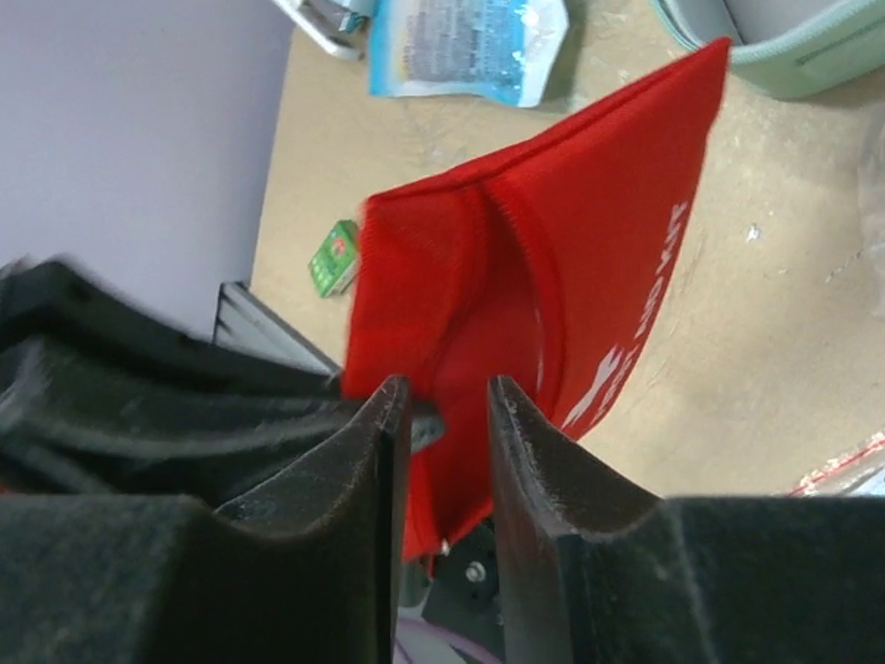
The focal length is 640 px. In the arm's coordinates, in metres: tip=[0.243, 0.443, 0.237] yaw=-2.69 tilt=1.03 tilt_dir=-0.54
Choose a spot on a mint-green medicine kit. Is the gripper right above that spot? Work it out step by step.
Mint-green medicine kit: at (804, 44)
Spot straight below the gripper: (558, 362)
Error right in the image ≈ 0.036 m
Error up in the image ≈ 0.102 m
Image right, in the arm's axes = (cos(yaw), sin(yaw)) = (cos(-2.69), sin(-2.69)) = (-0.900, -0.436)
Image up, in the arm's axes = (-sin(yaw), cos(yaw)) = (0.436, -0.900)
Move = error right × image right + error up × image up = 0.036 × (-0.900, -0.436) + 0.102 × (0.436, -0.900) = (0.012, -0.107) m
New position = tip + move = (0.243, 0.443) + (0.012, -0.107) = (0.255, 0.336) m
Distance to move = √(0.012² + (-0.107)²) = 0.108 m
Lined up (within 0.02 m)? 0.108 ≥ 0.02, so no
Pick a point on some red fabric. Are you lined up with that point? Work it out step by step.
Red fabric: at (519, 251)
Spot straight below the gripper: (558, 362)
Error right in the image ≈ 0.003 m
Error up in the image ≈ 0.032 m
Image right, in the arm's axes = (cos(yaw), sin(yaw)) = (cos(-2.69), sin(-2.69)) = (-0.900, -0.436)
Image up, in the arm's axes = (-sin(yaw), cos(yaw)) = (0.436, -0.900)
Move = error right × image right + error up × image up = 0.003 × (-0.900, -0.436) + 0.032 × (0.436, -0.900) = (0.011, -0.030) m
New position = tip + move = (0.243, 0.443) + (0.011, -0.030) = (0.254, 0.413) m
Distance to move = √(0.011² + (-0.030)²) = 0.032 m
Lined up (within 0.02 m)? 0.032 ≥ 0.02, so no
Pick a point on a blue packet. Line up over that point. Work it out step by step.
Blue packet: at (471, 19)
Spot straight below the gripper: (558, 362)
Error right in the image ≈ -0.162 m
Error up in the image ≈ 0.173 m
Image right, in the arm's axes = (cos(yaw), sin(yaw)) = (cos(-2.69), sin(-2.69)) = (-0.900, -0.436)
Image up, in the arm's axes = (-sin(yaw), cos(yaw)) = (0.436, -0.900)
Move = error right × image right + error up × image up = -0.162 × (-0.900, -0.436) + 0.173 × (0.436, -0.900) = (0.221, -0.085) m
New position = tip + move = (0.243, 0.443) + (0.221, -0.085) = (0.464, 0.358) m
Distance to move = √(0.221² + (-0.085)²) = 0.237 m
Lined up already (within 0.02 m)? 0.237 ≥ 0.02, so no
